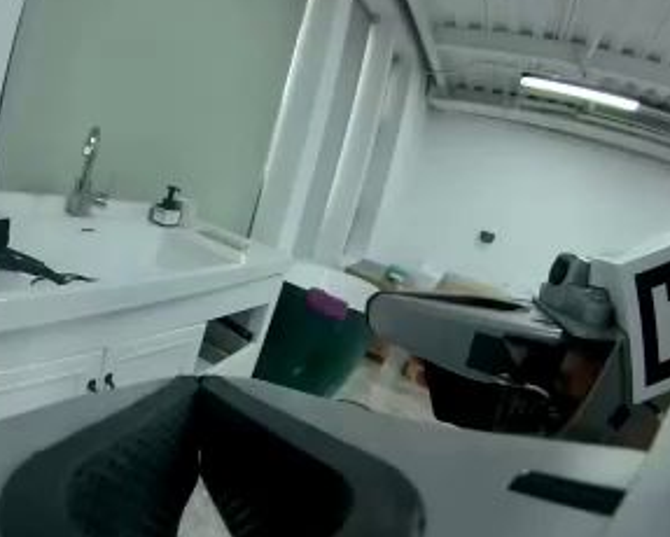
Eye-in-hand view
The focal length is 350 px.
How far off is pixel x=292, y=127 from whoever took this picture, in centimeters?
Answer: 192.3 cm.
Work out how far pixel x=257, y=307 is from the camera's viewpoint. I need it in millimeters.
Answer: 1110 mm.
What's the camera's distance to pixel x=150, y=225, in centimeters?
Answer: 100.5 cm.
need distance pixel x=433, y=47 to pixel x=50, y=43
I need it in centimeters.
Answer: 346.0 cm.
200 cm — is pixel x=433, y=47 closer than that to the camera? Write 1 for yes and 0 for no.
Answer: 0
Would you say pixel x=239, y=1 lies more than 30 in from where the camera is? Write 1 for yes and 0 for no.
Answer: 1
